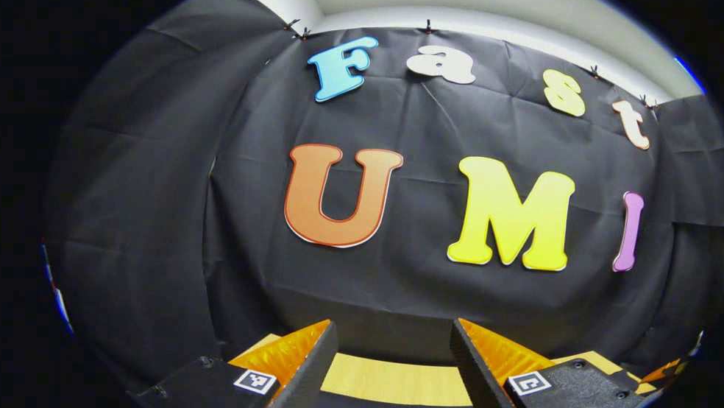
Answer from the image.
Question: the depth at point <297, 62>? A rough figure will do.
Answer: about 68 cm

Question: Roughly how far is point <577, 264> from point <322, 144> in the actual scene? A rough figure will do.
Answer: about 77 cm

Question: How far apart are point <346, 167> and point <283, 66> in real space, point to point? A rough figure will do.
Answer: about 54 cm

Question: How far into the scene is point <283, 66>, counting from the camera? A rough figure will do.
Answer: about 68 cm

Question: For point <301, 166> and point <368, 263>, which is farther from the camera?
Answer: point <301, 166>

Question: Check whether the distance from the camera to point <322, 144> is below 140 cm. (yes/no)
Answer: yes

